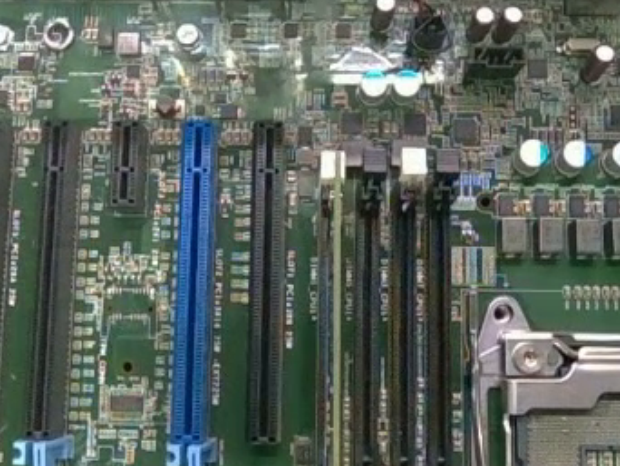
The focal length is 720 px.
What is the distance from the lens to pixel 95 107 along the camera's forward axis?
21.6 centimetres

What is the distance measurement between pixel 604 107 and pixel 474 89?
0.04 m

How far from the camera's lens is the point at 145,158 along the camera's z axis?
0.21 metres

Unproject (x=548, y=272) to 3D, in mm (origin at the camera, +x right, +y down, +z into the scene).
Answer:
(68, 12, 205)

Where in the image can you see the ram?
[336,363]

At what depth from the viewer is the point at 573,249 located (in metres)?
0.20

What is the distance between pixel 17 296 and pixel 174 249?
0.157ft

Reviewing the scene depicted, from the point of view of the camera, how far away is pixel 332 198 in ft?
0.67

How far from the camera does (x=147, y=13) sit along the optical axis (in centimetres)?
22.1

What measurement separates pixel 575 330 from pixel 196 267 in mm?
109

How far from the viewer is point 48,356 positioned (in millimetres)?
201

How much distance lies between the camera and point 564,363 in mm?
197

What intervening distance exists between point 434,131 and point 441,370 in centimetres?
7.0

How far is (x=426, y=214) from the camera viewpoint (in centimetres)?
20.6

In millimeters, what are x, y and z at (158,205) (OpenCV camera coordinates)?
(-45, -8, 210)
